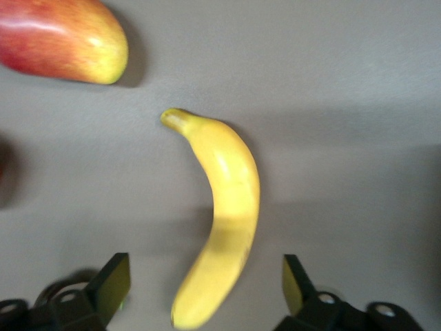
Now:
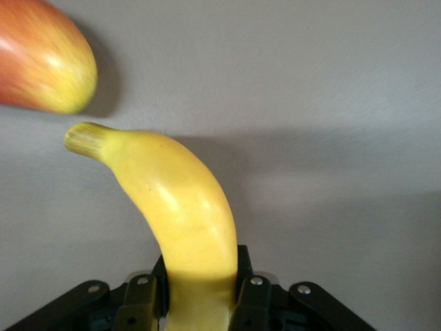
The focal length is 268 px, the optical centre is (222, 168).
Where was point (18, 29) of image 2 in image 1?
[70, 17]
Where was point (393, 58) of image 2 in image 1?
[386, 26]
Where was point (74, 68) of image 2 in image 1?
[111, 46]
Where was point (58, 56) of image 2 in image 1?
[99, 38]
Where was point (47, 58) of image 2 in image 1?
[91, 39]
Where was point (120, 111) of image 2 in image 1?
[147, 81]
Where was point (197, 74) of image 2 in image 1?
[210, 47]
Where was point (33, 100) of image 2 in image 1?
[81, 73]
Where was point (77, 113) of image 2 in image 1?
[113, 83]
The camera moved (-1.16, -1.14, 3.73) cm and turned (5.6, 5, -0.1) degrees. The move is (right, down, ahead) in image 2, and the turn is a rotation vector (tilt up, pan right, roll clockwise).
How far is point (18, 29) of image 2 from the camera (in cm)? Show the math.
In image 1: (70, 17)
Lens distortion: small
Corrected for the turn = (70, 17) rotated by (-5.6, -5, 0.1) degrees = (46, 43)
Disparity in x = 46 - 18 = 28 px
Pixels from centre = 46 - 222 = -176 px
Depth = (focal length * move right - pixels from centre * move ahead) / disparity = (268 * (-1.16) - (-176) * 3.73) / 28 = (-310.88 - (-656.48)) / 28 = 345.6 / 28 = 12.3 cm
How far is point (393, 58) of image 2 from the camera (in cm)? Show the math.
In image 1: (386, 26)
Lens distortion: small
Corrected for the turn = (386, 26) rotated by (-5.6, -5, 0.1) degrees = (349, 64)
Disparity in x = 349 - 393 = -44 px
Pixels from centre = 349 - 222 = 127 px
Depth = (focal length * move right - pixels from centre * move ahead) / disparity = (268 * (-1.16) - 127 * 3.73) / (-44) = (-310.88 - 473.71) / (-44) = -784.59 / (-44) = 17.8 cm
